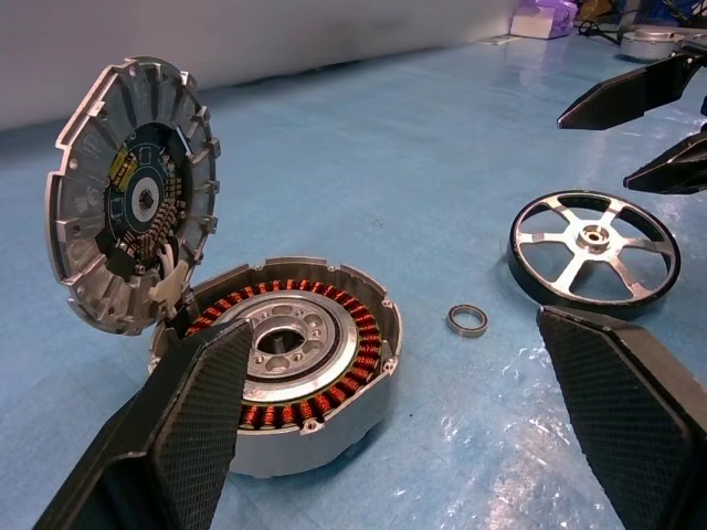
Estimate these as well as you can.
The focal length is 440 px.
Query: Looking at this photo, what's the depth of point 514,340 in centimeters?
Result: 24.5cm
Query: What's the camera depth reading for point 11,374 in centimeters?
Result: 21.3cm
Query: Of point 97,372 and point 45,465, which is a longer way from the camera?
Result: point 97,372
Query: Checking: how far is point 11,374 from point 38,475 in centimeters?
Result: 6.5cm
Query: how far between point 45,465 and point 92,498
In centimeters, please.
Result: 16.0cm
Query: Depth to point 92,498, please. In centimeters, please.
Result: 5.6cm
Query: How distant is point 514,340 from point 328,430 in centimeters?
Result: 13.5cm
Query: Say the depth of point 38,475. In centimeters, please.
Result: 17.4cm
